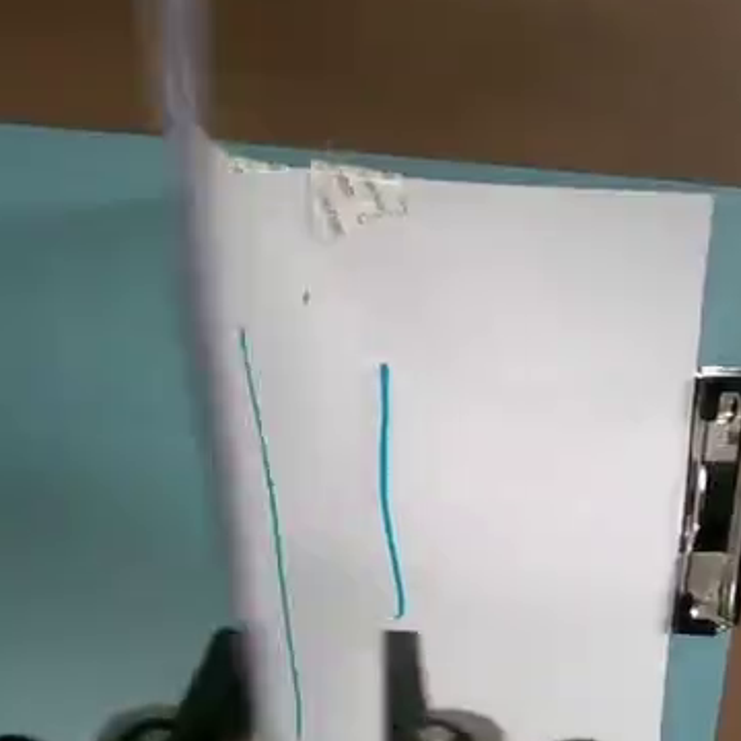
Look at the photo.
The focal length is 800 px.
What's the approach-axis offset to the small silver clip from the fingertips? Tell me briefly.
13.4 centimeters along the approach axis.
Is the paper near column 453, row 387 less than 20 centimeters away from the gripper tips or not?
yes
State whether the small silver clip appears left or right of the gripper. Tell me briefly.
Right, as far as I can tell.
